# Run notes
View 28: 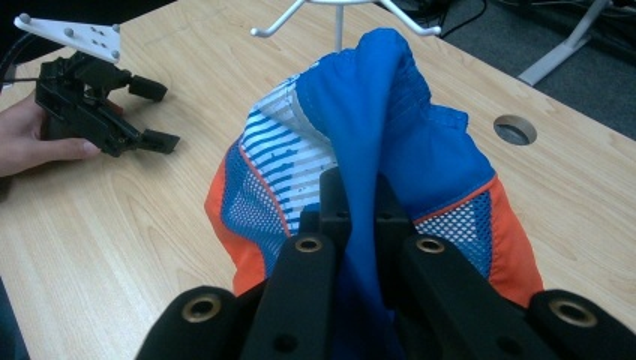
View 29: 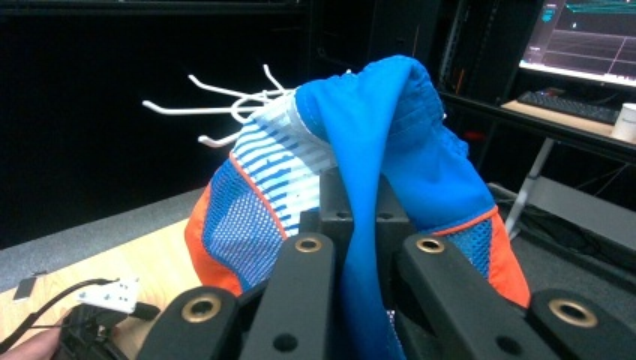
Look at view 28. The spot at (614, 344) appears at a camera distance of 2.0 inches.
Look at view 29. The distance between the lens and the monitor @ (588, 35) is 55.8 inches.
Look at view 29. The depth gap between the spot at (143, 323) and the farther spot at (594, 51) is 35.6 inches.
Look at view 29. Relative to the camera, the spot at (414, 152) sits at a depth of 5.0 inches.
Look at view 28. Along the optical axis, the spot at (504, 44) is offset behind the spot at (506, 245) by 54.6 inches.
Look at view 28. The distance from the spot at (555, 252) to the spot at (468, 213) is 10.6 inches.
